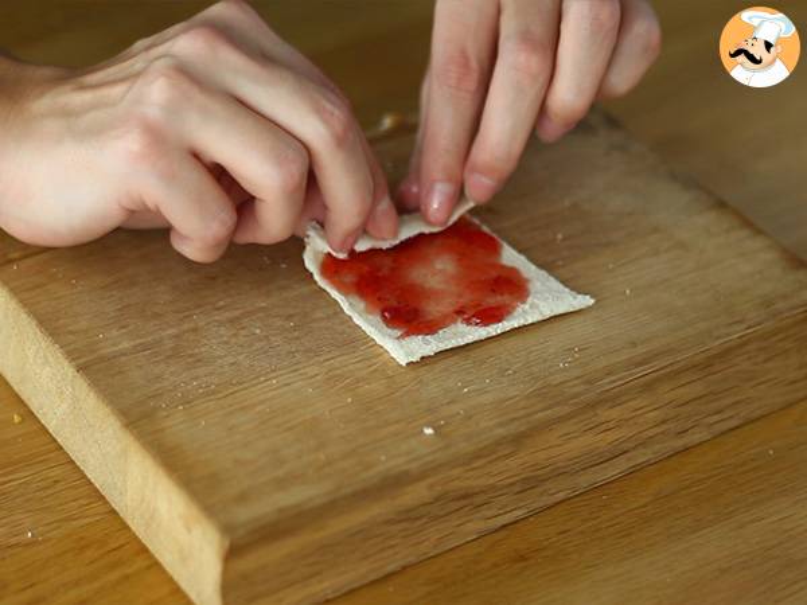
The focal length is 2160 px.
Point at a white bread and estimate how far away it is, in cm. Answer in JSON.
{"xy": [456, 334], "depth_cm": 83.7}
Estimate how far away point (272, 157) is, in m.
0.82
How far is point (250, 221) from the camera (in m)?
0.86
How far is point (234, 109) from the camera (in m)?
0.82
